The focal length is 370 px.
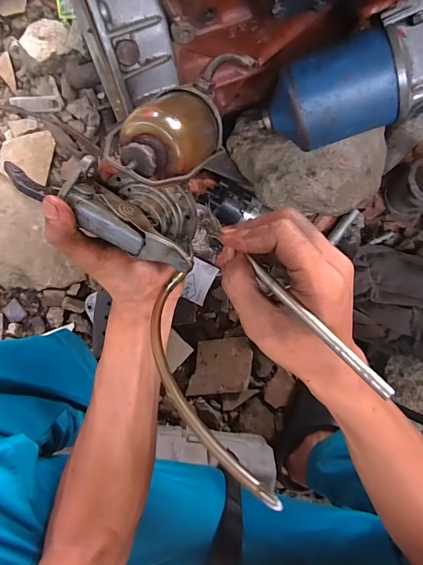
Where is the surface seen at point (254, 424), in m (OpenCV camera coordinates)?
(0.079, 0.260, 0.686)

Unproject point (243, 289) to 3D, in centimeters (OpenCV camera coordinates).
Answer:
(2.0, 0.5, 23.8)

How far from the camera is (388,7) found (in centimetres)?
40.0

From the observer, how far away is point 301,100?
0.431 meters

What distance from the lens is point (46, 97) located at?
736 mm

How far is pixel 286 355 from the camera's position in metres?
0.246

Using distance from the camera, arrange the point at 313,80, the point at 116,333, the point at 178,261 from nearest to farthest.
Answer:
the point at 178,261 < the point at 116,333 < the point at 313,80

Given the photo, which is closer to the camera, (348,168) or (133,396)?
(133,396)

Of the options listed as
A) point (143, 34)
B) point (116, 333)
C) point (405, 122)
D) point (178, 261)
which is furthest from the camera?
point (405, 122)

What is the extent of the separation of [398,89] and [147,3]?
277mm

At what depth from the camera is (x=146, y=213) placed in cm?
28.0

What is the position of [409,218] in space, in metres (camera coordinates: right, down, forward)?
(0.382, -0.123, 0.720)

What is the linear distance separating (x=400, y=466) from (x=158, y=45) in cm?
44.6

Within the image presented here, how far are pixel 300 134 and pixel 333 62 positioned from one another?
0.265 ft

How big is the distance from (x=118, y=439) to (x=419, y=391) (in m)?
0.553

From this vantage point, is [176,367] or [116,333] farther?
[176,367]

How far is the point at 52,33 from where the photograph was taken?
0.727 meters

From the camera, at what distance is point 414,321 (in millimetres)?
628

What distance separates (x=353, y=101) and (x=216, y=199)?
0.904 ft

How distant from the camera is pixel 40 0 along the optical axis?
0.743 metres

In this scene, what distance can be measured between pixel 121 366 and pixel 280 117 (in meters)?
0.354

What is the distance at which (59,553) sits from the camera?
307mm
